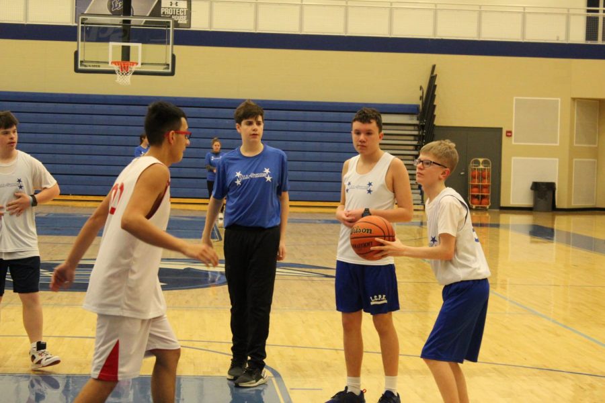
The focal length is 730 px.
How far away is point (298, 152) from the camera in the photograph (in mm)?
20422

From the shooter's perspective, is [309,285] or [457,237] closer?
[457,237]

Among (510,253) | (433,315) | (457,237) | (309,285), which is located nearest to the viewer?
(457,237)

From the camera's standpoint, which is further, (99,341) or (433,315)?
(433,315)

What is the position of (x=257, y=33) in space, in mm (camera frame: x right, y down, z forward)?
(-1276, -4735, 20578)

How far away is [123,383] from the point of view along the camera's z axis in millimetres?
4660

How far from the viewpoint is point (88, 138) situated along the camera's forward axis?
65.6 ft

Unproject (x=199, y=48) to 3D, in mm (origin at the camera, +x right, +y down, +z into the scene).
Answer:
(-2865, -4293, 20453)

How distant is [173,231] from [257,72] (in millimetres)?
8699

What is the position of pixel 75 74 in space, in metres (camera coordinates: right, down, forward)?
(-6.30, -3.54, 20.31)

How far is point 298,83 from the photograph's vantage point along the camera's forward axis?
2095cm

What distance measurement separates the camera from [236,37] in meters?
20.5

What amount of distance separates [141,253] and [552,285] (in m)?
6.97

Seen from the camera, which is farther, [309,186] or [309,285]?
[309,186]

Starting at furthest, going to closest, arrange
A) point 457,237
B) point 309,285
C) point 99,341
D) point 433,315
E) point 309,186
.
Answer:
point 309,186 > point 309,285 > point 433,315 > point 457,237 > point 99,341

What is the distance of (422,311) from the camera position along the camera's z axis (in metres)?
7.23

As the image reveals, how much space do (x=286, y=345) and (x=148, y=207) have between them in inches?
118

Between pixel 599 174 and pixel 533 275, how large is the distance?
47.0ft

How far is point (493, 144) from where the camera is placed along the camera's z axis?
21.8 m

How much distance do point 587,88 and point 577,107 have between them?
636mm

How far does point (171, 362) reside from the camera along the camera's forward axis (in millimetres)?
3453

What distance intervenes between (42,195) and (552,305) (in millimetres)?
5291

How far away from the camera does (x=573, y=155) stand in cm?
2211
